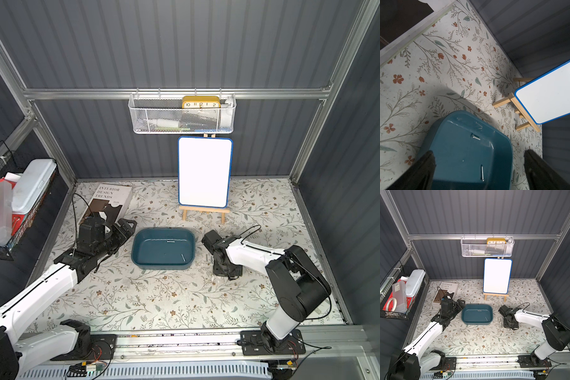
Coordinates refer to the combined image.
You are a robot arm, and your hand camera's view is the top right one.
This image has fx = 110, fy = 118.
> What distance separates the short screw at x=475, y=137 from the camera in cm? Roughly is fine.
Roughly 29 cm from the viewpoint.
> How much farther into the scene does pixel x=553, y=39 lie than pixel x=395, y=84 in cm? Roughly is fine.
Roughly 23 cm.
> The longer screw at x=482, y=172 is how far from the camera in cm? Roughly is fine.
The depth is 29 cm.
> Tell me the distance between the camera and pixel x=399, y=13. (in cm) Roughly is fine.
I'd say 17 cm.
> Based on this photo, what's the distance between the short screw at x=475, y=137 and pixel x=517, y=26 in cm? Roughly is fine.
42 cm or so.
